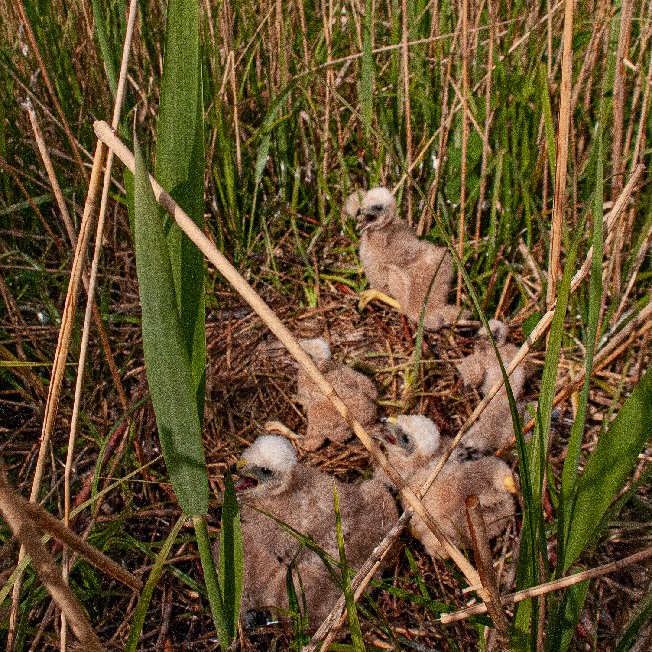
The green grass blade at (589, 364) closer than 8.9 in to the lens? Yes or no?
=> No.
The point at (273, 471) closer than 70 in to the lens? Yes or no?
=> Yes.
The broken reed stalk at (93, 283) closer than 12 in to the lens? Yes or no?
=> No.
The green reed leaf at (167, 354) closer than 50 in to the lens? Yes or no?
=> Yes.
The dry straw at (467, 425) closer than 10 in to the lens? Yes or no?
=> No.
